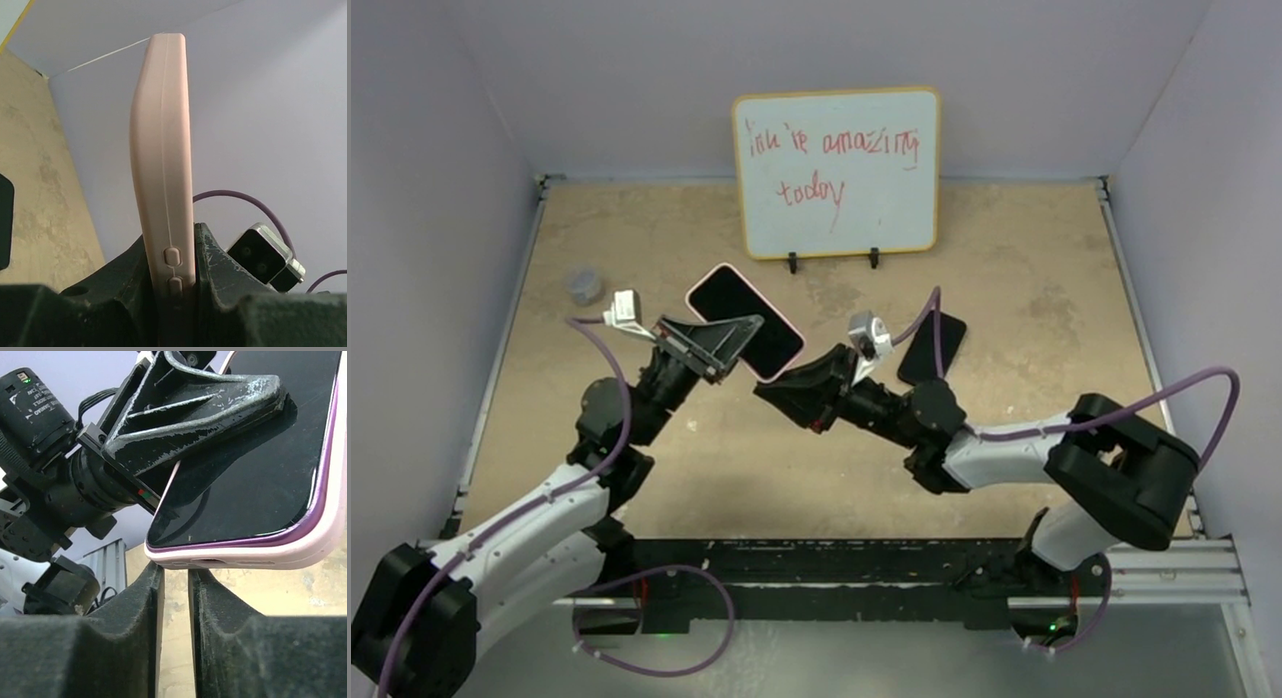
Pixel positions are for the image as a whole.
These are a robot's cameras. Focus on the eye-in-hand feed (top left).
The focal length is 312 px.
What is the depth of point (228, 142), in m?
0.82
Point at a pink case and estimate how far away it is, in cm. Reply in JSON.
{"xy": [163, 159], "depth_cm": 6.9}
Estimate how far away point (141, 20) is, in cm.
80.6
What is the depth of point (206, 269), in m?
0.09
